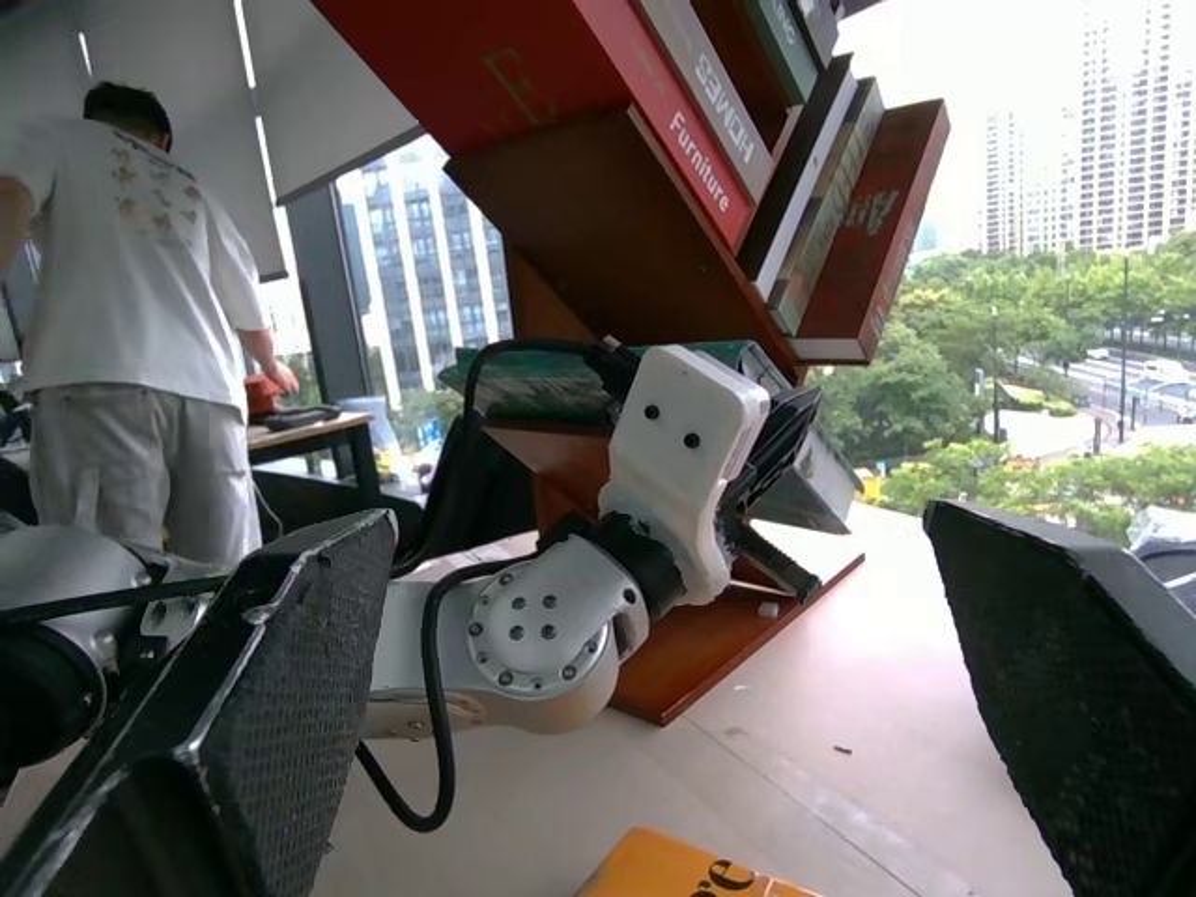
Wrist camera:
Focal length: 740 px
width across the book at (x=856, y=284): 0.040 m.
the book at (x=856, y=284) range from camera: 0.402 m.
